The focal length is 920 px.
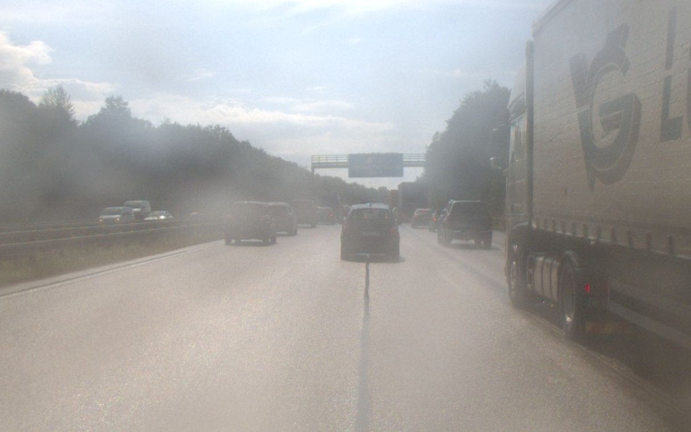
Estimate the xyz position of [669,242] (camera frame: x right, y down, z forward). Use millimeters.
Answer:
(2662, 207, 7479)

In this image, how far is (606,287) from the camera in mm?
10080

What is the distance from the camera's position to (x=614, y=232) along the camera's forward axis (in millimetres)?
9178

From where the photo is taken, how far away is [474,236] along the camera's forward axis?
35.4 m

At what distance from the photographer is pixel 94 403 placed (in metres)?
7.04

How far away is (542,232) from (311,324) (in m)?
3.58

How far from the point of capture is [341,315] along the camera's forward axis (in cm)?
1293

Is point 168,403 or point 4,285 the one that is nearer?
point 168,403

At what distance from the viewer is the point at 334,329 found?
37.7 ft

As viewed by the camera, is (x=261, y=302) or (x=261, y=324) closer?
(x=261, y=324)

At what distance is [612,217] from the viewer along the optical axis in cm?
901

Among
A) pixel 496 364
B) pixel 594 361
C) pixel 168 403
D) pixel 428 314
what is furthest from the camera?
pixel 428 314

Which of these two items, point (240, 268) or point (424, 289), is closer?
point (424, 289)

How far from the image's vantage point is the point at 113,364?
354 inches

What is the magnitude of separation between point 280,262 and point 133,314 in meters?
12.7

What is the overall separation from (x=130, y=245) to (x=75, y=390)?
21.8 m

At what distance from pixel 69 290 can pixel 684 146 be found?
12489 mm

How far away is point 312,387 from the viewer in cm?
781

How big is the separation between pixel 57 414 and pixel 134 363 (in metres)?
2.33

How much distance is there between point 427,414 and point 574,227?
14.9ft

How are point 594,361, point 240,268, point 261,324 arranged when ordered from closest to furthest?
point 594,361 < point 261,324 < point 240,268

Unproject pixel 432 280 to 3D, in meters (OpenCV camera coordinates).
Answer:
(1.86, 1.32, 19.60)

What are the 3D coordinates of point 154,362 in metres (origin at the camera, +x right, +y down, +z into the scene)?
(-1.86, 1.37, 9.03)
